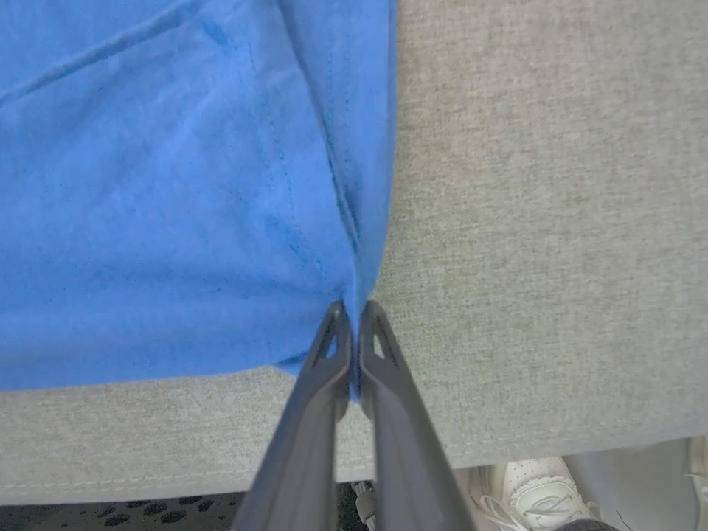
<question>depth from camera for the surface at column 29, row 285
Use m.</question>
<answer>0.113</answer>
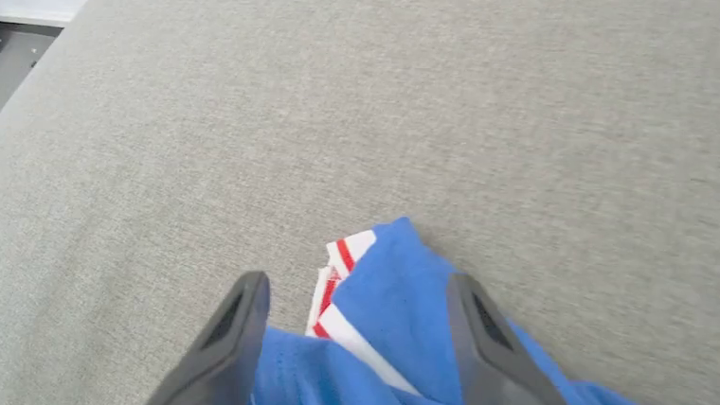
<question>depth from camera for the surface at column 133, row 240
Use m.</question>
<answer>0.276</answer>
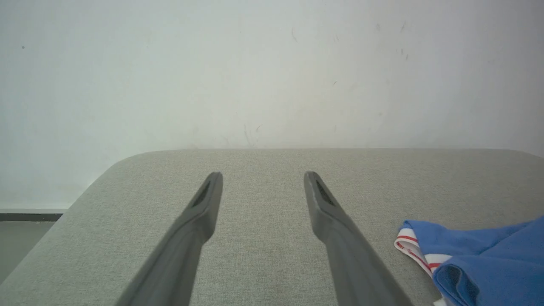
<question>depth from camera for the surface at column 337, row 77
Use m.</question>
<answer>0.545</answer>
